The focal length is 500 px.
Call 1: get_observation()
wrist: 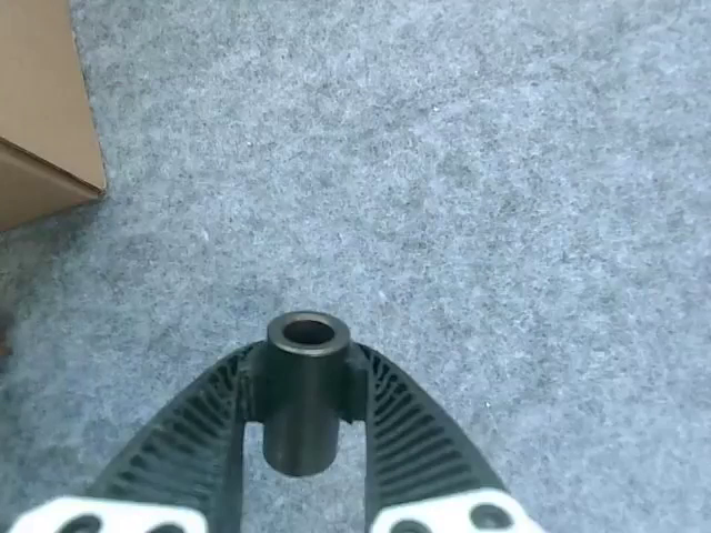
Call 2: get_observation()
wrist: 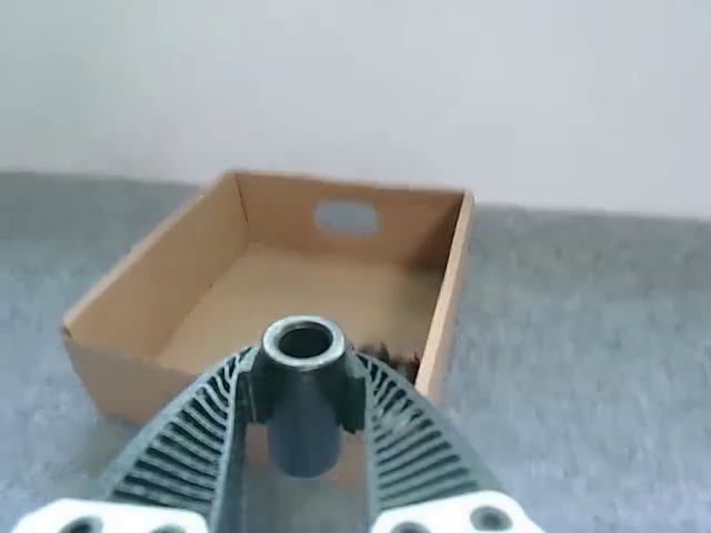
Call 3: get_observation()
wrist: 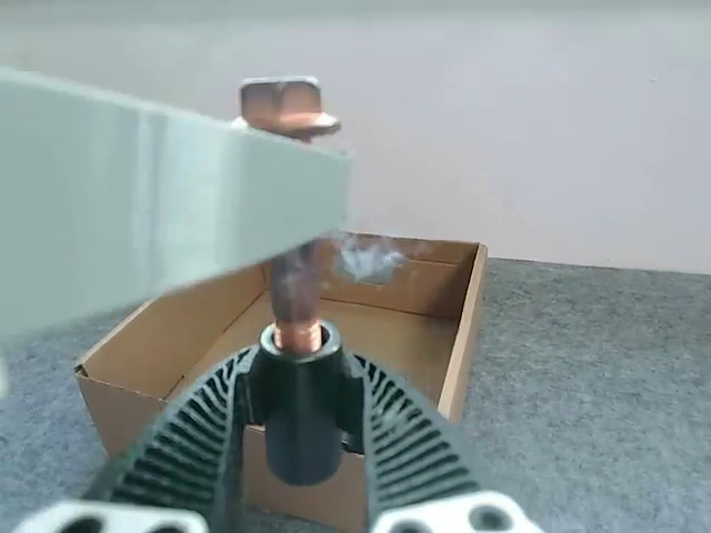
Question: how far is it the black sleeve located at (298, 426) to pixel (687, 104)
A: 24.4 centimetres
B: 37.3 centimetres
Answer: B

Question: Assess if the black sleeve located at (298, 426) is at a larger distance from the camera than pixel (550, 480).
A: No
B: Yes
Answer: A

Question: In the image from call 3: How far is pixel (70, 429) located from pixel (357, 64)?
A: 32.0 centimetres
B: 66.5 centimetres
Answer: A

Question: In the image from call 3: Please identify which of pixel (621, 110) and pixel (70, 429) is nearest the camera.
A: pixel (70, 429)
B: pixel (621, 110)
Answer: A

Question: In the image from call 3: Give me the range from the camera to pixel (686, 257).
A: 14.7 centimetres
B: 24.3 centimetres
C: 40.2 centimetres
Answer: C

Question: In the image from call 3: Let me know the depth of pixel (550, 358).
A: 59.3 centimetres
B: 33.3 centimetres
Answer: B

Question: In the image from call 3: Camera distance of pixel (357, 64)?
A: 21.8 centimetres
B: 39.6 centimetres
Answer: B

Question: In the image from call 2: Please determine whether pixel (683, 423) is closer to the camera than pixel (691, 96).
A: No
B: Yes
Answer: B

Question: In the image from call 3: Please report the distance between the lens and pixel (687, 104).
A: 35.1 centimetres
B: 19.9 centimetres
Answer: A

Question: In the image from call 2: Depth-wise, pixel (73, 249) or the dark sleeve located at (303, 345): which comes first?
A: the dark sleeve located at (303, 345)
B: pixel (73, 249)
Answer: A

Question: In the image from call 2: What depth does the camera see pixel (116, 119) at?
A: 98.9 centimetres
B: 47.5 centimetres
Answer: B

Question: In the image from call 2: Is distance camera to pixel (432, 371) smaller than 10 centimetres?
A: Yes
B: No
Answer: B

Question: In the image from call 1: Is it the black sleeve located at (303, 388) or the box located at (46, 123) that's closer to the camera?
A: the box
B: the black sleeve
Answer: B

